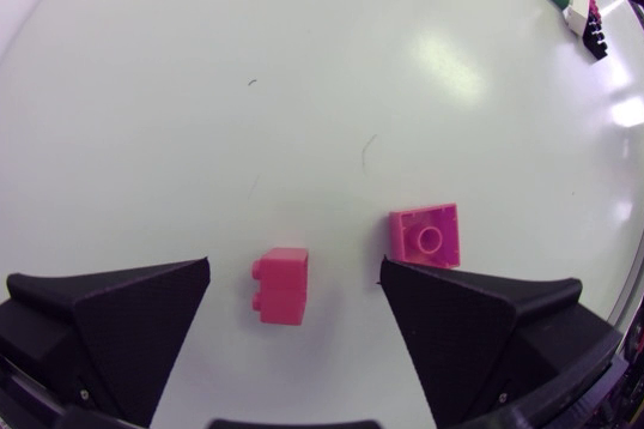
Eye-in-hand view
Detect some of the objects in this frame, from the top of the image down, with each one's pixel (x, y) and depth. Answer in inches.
pink toy brick: [429, 236]; 4.7 in
pink toy brick: [281, 273]; 4.5 in

